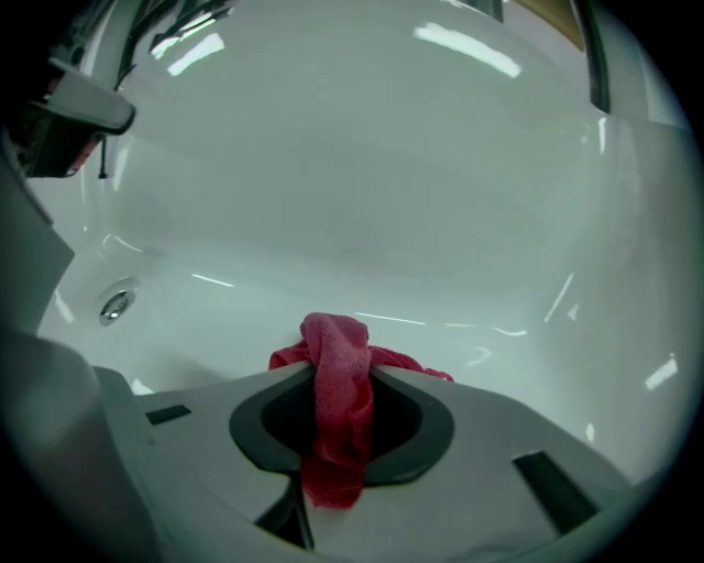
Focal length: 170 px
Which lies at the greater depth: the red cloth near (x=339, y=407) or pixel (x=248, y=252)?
pixel (x=248, y=252)
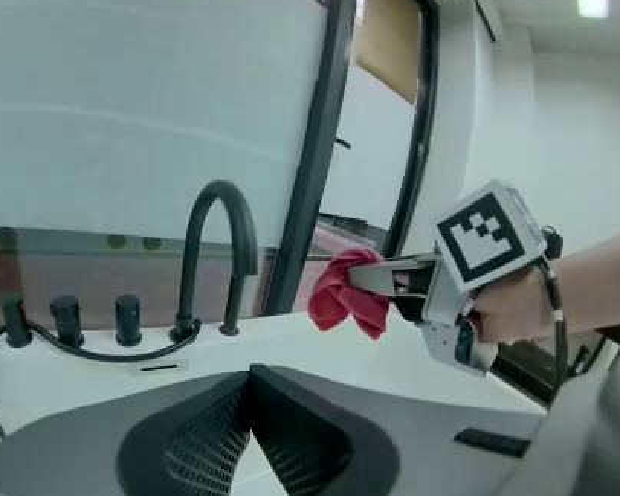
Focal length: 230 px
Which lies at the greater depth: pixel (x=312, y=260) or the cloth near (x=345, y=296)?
pixel (x=312, y=260)
